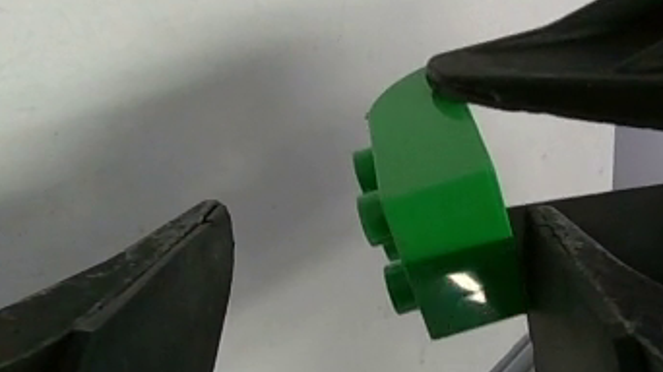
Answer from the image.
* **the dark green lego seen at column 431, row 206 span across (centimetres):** 2.3
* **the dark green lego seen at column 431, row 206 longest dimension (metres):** 0.049
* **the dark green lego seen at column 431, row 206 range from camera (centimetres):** 12.2
